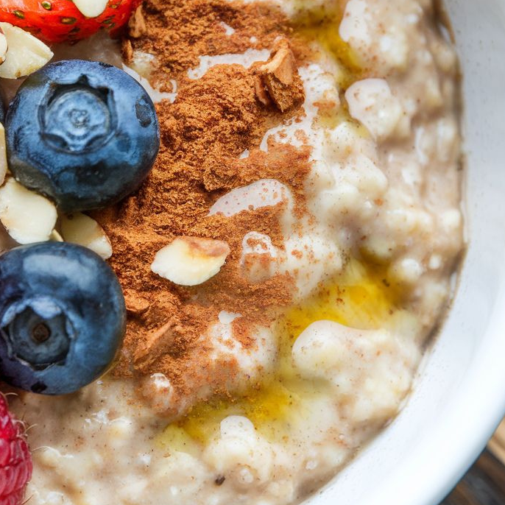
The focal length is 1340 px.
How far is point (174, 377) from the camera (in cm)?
14.3
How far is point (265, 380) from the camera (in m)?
0.147
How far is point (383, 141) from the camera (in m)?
0.155
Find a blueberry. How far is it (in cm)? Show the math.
Pixel: (50, 317)
Edge pixels: (10, 383), (89, 251)
Apparent size = sqrt((89 - 10)**2 + (383 - 251)**2) = 154 px
Real size ~ 1.5 cm
Depth = focal length * real size / apparent size = 1340 * 1.5 / 154 = 13.1 cm
